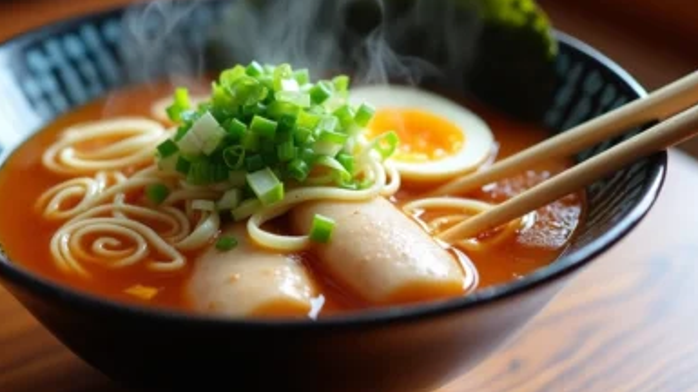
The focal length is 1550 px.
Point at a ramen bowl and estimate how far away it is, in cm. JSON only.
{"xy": [223, 351], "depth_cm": 35.4}
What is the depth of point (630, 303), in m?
0.465
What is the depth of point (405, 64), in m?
0.541
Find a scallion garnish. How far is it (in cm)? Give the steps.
Position in the image: (267, 135)
Edges: (158, 147), (392, 133)
Size in the image = √((392 - 158)² + (147 - 133)²) = 234 px
Real size ≈ 6.7 cm
Depth = focal length · real size / size in the image = 1550 · 6.7 / 234 = 44.4 cm
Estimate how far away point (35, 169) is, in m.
0.490
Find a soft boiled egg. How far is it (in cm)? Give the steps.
Position in the image: (426, 131)
Edges: (350, 91), (484, 160)
Size in the image = √((484 - 350)² + (160 - 91)²) = 151 px
Real size ≈ 4.9 cm
Depth = focal length · real size / size in the image = 1550 · 4.9 / 151 = 50.3 cm
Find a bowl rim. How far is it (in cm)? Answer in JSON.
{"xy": [216, 322], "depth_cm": 34.5}
